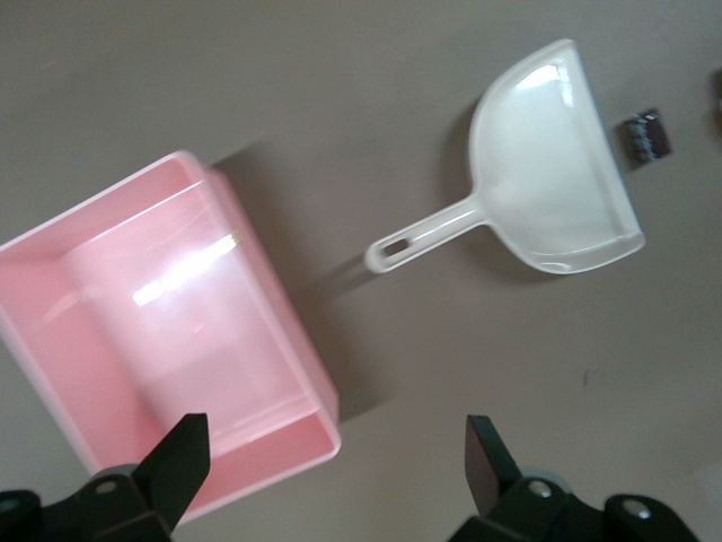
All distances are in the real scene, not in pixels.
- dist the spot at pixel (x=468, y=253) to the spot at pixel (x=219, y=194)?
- The distance separating the spot at pixel (x=468, y=253) and the spot at pixel (x=219, y=194) is roughly 276 mm.
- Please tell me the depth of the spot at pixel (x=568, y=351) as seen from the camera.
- In this image, the depth of the spot at pixel (x=568, y=351) is roughly 512 mm.
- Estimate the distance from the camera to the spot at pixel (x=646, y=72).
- Seen from the camera, the spot at pixel (x=646, y=72) lies at a depth of 467 mm.
